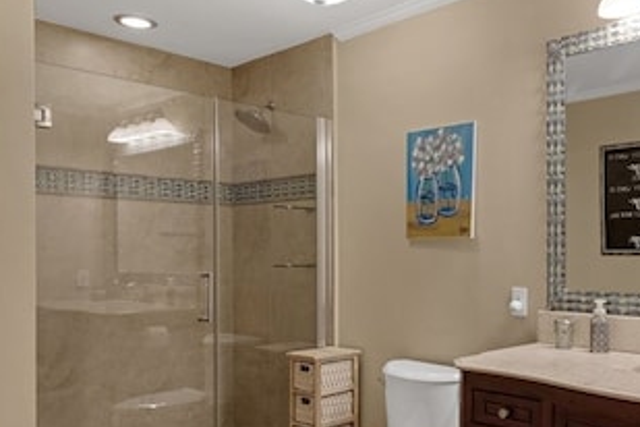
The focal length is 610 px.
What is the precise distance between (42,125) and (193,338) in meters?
1.26

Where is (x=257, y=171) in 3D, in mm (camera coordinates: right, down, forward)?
(-323, -232, 3690)

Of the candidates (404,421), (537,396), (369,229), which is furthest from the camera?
(369,229)

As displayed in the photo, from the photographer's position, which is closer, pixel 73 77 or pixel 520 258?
pixel 520 258

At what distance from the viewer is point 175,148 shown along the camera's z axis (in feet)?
11.9

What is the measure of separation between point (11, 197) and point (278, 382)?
5.45 feet

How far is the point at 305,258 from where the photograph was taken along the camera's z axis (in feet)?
11.7

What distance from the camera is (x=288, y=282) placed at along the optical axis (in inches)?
142

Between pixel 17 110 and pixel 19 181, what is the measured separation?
263 millimetres

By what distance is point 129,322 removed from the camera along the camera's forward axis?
11.4ft

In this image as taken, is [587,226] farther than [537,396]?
Yes

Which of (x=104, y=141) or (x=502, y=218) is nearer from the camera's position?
(x=502, y=218)

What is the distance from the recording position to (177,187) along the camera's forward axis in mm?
3647

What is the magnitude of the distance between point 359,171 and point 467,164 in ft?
2.52

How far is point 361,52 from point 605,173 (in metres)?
1.63

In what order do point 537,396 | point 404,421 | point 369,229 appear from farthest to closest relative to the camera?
point 369,229
point 404,421
point 537,396

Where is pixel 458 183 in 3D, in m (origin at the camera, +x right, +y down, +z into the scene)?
(0.65, -0.14, 2.78)

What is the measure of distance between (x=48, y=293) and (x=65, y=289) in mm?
95

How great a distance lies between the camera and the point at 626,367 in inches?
70.5

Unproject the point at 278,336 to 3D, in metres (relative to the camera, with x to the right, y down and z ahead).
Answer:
(-0.22, 0.72, 3.59)

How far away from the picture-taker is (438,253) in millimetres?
2896

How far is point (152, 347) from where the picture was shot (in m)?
3.52

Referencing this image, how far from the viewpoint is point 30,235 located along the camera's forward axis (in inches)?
102
